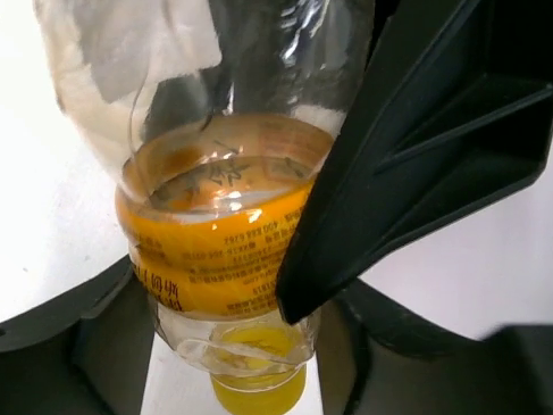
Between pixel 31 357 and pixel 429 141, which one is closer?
pixel 31 357

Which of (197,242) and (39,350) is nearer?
(39,350)

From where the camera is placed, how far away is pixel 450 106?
98 mm

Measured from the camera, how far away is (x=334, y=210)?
8.6 cm

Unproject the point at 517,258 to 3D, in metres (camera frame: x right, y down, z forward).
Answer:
(0.371, 0.079, 0.707)

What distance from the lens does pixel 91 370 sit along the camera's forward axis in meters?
0.086

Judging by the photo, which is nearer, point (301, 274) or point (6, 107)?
point (301, 274)

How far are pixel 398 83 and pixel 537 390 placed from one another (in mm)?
60

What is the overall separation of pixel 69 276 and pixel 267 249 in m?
0.373

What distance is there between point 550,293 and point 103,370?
2.606ft

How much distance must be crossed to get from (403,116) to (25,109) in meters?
0.435

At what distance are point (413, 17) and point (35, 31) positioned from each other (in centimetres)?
47.2

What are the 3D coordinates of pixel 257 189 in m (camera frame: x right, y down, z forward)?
(-0.004, -0.004, 0.093)

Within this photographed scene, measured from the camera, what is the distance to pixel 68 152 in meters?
0.430

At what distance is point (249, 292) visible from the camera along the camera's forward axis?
0.097 metres

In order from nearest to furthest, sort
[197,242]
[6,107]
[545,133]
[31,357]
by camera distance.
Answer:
[31,357]
[197,242]
[545,133]
[6,107]

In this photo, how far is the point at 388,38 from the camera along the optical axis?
0.085 meters

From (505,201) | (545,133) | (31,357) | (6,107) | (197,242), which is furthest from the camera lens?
(505,201)

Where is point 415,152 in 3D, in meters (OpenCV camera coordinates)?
(0.028, -0.011, 0.093)

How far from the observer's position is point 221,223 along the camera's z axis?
0.292 ft

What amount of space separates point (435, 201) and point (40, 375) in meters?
0.089

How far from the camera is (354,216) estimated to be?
0.090 meters

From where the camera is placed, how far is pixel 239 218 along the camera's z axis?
0.089m
